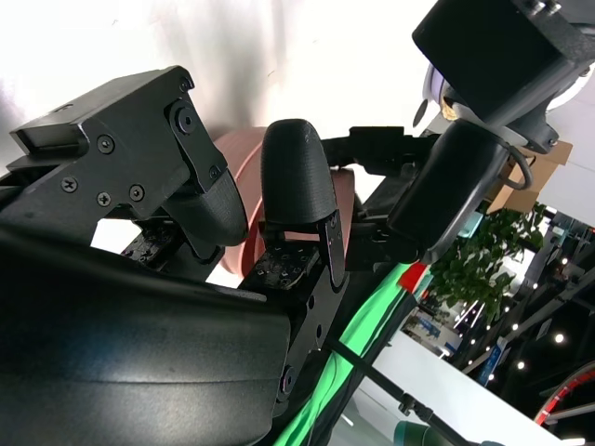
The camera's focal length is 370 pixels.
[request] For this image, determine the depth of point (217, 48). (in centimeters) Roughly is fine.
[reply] 26 cm
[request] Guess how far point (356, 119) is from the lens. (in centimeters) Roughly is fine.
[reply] 52 cm
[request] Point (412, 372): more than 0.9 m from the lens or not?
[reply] yep
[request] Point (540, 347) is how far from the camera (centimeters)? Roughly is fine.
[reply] 494 cm
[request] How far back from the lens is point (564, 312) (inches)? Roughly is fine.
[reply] 188 in
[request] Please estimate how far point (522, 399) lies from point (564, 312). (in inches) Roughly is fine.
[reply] 54 in
